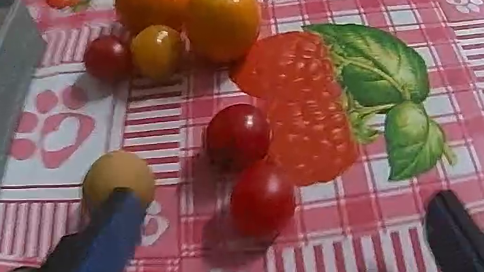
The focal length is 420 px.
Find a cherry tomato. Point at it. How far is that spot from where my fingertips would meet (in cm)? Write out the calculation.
Where the fingertips would meet: at (279, 189), depth ≈ 13.1 cm
Cherry tomato: at (236, 135), depth ≈ 14.4 cm
Ahead = object depth − fingertip depth = 14.4 − 13.1 = 1.3 cm
Right of the fingertips ≈ -1.5 cm
Down from the fingertips ≈ -1.6 cm
Straight-line distance = √(ahead² + right² + down²) = √(1.3² + (-1.5)² + (-1.6)²) = 2.5 cm
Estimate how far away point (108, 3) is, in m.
0.22
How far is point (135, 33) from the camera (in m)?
0.19
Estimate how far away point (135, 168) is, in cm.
13.6
